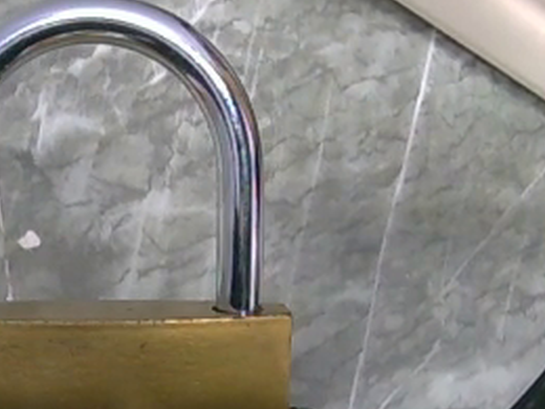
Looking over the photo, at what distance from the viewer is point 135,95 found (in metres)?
0.269

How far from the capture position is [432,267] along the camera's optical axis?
1.127 ft

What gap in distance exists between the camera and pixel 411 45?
13.43 inches

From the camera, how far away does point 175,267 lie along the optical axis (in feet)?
0.901

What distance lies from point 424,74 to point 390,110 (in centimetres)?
2.3

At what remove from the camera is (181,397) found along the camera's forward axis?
131mm

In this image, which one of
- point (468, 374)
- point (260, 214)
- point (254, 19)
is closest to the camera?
point (260, 214)

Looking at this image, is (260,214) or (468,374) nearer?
(260,214)

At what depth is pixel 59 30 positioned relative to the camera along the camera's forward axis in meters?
0.129

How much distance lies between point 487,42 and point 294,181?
9.6 centimetres

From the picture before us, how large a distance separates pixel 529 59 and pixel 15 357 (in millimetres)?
272

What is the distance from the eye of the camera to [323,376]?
1.014 feet

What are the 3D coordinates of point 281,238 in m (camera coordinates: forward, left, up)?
(0.301, -0.003, -0.012)

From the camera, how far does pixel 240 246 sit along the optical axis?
137 mm

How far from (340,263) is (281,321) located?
0.598 ft

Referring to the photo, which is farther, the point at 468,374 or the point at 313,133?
the point at 468,374

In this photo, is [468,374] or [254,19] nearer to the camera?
[254,19]

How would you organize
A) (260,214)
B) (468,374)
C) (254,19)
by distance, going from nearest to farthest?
(260,214)
(254,19)
(468,374)

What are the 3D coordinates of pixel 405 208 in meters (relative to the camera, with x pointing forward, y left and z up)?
(0.336, -0.051, -0.003)

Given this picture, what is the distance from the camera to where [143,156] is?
270 millimetres

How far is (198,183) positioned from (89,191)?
0.040m

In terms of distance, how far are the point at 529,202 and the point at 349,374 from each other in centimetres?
12.0

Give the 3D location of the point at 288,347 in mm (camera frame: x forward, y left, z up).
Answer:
(136, -3, -23)
